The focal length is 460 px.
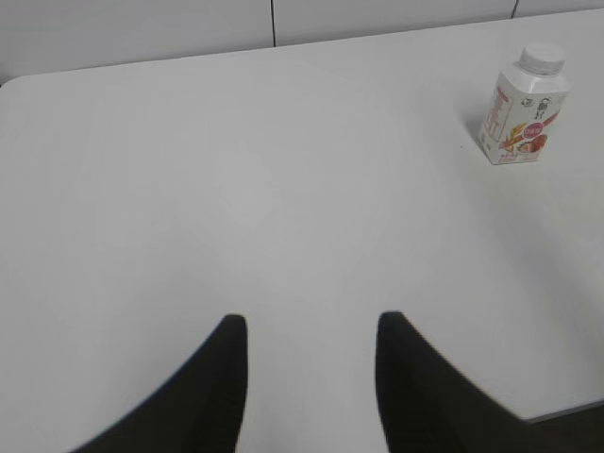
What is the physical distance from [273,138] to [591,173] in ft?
1.054

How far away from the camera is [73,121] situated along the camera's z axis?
21.37 inches

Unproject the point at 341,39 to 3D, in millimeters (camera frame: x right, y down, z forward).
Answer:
(57, -250, 677)

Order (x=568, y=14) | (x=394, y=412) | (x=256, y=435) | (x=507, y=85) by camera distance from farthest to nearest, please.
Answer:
(x=568, y=14) > (x=507, y=85) > (x=256, y=435) > (x=394, y=412)

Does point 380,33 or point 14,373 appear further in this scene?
point 380,33

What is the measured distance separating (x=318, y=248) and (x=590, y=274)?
22.0 cm

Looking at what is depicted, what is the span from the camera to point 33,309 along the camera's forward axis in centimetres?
37.2

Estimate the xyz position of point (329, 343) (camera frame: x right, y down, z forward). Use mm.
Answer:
(20, 98, 342)

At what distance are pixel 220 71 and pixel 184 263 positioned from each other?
1.022 feet

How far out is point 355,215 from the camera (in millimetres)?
429

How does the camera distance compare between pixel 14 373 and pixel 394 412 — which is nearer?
pixel 394 412

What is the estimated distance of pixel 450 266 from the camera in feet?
1.269

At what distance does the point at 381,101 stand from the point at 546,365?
13.23 inches

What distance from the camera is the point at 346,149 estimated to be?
0.493m

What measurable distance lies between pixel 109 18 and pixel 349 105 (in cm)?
32.6

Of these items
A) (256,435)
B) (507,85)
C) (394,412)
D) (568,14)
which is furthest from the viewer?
(568,14)

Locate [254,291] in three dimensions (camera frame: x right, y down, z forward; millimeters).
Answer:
(-39, 65, 376)

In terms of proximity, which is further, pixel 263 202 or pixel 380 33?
pixel 380 33

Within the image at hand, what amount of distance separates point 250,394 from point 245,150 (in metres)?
0.263

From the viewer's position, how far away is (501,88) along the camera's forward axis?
0.437m

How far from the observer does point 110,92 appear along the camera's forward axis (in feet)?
1.912

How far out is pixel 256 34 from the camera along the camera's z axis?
25.56 inches

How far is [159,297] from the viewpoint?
37.5 cm
